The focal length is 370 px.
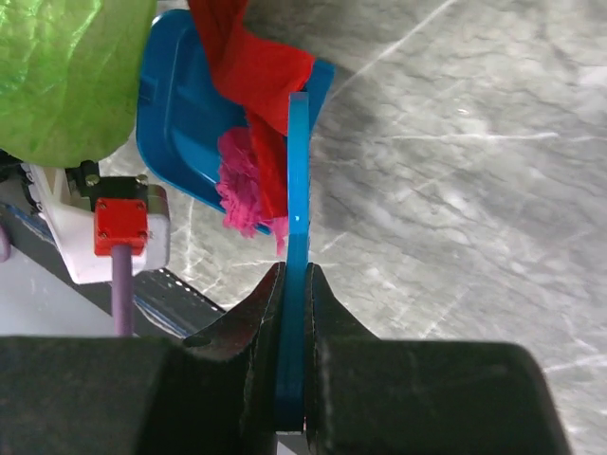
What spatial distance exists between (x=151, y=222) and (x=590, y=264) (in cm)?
23.6

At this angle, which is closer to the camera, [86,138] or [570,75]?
[86,138]

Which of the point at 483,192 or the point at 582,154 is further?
the point at 483,192

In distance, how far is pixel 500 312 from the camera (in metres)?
0.243

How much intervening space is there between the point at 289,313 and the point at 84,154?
4.70 inches

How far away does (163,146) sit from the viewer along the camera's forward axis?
26.9cm

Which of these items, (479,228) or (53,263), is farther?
(53,263)

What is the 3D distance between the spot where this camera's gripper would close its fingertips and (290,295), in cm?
3.9

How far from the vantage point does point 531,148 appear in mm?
193

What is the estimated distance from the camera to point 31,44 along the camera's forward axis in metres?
0.117

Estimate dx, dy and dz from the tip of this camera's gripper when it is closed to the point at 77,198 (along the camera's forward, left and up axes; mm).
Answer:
(4, 91, 30)

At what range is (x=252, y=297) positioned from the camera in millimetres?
104

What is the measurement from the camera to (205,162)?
271mm

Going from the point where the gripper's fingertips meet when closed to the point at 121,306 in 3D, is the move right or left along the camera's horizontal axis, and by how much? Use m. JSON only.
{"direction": "left", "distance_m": 0.068}

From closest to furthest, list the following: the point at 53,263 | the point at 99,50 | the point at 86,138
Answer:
the point at 99,50, the point at 86,138, the point at 53,263

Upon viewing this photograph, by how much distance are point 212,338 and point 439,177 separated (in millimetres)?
180

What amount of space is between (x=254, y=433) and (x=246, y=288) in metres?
0.260

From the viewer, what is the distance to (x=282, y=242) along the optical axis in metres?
0.267

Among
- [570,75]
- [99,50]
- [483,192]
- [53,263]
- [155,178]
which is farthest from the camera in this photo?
[53,263]

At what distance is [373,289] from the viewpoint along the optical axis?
0.273m

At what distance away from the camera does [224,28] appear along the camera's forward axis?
209mm

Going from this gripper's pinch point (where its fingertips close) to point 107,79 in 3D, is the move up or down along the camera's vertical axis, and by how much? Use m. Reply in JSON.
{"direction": "up", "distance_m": 0.073}

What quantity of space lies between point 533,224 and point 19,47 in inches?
9.61

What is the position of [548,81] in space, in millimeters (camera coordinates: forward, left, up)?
(178, -115, 70)

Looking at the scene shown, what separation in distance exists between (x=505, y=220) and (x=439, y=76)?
9.0 centimetres

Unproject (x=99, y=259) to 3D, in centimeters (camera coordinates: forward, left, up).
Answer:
(16.4, 9.3, -1.5)

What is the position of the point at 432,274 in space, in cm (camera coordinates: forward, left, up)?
(24.9, -8.2, -3.3)
